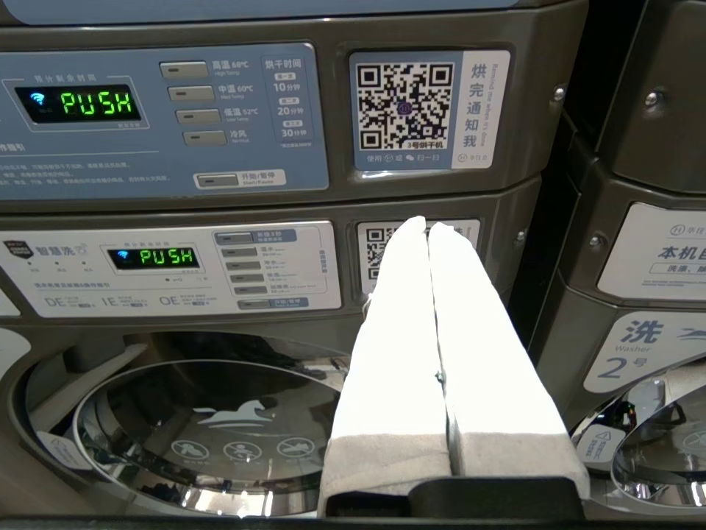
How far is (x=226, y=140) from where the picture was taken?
32.2 cm

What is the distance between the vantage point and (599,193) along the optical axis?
1.276 ft

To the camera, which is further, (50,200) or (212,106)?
(50,200)

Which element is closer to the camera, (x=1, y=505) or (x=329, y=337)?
(x=329, y=337)

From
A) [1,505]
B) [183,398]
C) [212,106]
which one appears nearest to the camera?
[212,106]

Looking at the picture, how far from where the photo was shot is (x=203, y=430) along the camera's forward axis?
65.7 centimetres

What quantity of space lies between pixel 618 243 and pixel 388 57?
0.849 ft

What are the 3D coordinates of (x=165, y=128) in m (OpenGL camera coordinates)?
(-0.120, 0.088, -0.316)

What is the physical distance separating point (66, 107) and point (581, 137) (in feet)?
1.260

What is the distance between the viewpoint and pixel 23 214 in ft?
1.252

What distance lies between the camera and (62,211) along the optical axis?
1.221 ft

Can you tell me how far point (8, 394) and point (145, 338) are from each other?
234mm

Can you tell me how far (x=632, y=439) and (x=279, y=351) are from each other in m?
0.508

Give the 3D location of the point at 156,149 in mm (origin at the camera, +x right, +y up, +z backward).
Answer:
(-130, 77, -328)

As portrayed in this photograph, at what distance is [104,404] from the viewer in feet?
2.023

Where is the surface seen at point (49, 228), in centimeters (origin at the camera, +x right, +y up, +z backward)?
(-23.4, 2.8, -38.7)

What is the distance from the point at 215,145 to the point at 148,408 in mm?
441

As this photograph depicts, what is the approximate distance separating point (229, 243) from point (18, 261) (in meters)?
0.183

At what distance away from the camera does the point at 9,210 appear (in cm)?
37.5

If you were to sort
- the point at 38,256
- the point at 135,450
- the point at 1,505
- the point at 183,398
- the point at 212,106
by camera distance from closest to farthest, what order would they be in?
the point at 212,106, the point at 38,256, the point at 183,398, the point at 135,450, the point at 1,505

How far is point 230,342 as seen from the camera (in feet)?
1.690

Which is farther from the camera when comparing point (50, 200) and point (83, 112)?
point (50, 200)

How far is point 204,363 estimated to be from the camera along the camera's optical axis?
55.4 cm
